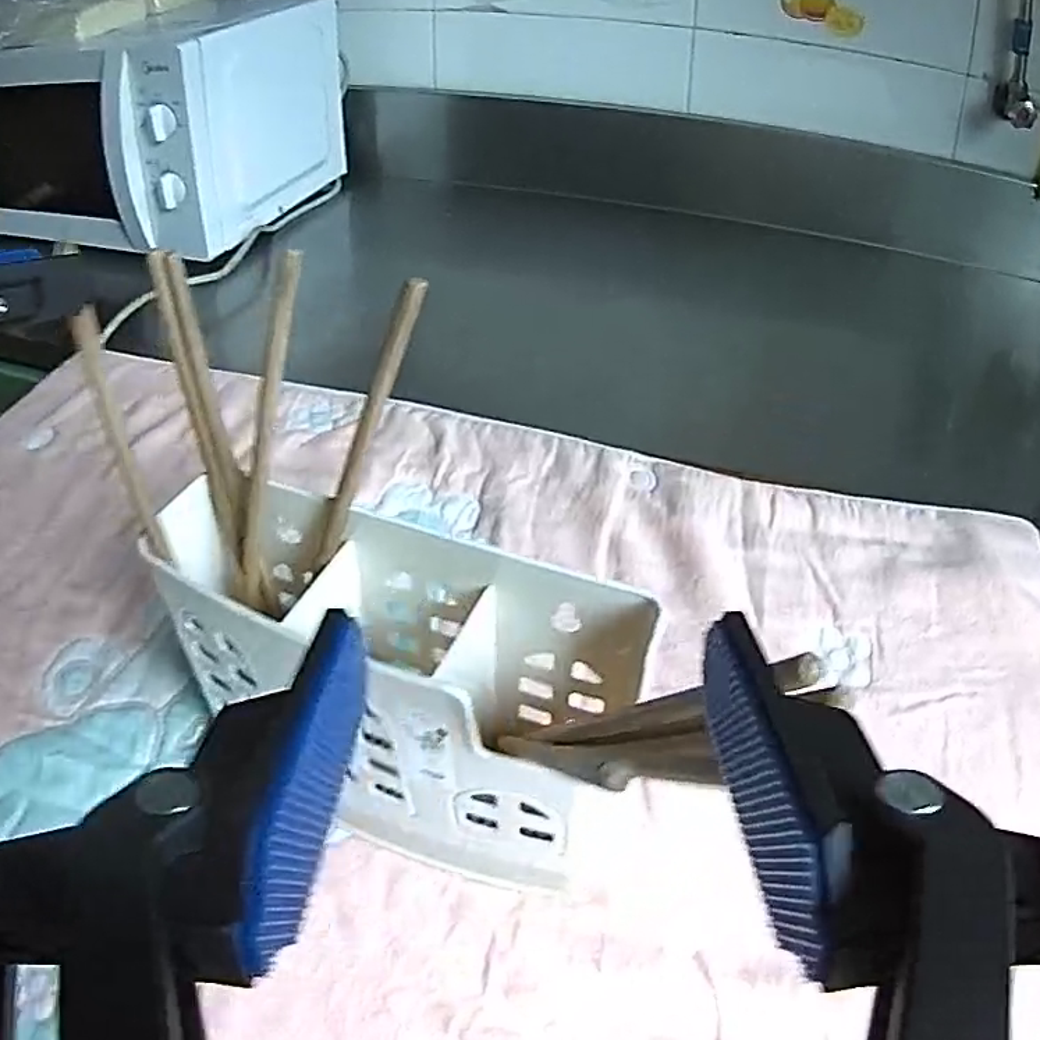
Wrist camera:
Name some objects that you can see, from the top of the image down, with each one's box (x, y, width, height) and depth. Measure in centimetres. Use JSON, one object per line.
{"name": "wooden chopstick", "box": [149, 252, 90, 320], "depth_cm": 33.6}
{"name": "white plastic basket", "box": [142, 478, 517, 410], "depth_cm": 30.4}

